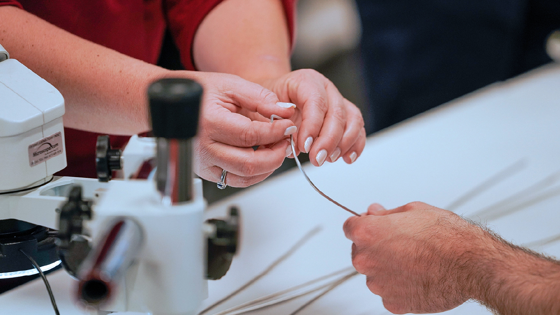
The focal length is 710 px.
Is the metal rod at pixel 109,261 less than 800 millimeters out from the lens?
yes
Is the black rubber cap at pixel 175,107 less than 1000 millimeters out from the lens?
yes
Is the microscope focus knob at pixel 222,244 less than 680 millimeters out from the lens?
yes
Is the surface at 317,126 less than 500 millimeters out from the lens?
no
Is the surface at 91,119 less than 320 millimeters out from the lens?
no
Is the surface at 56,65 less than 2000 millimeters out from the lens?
yes
